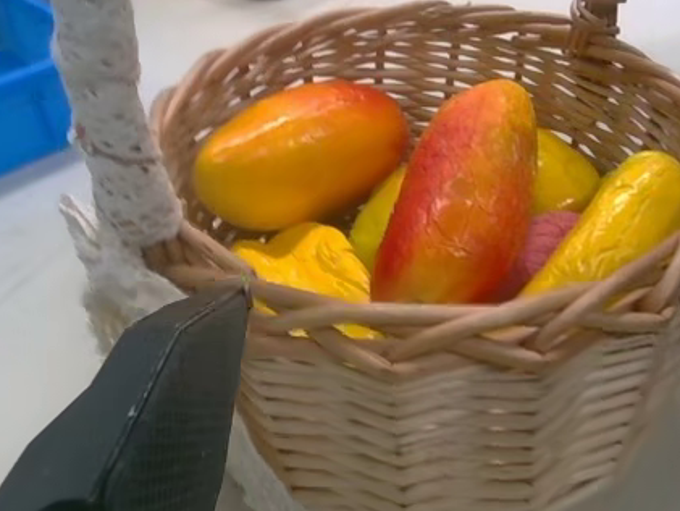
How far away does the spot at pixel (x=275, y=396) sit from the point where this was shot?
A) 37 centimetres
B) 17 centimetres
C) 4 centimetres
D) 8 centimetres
B
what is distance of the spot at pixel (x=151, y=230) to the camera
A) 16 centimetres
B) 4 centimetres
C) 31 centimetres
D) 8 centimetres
A
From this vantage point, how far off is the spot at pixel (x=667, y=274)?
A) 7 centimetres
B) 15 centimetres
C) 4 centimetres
B
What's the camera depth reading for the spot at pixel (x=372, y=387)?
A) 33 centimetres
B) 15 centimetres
B
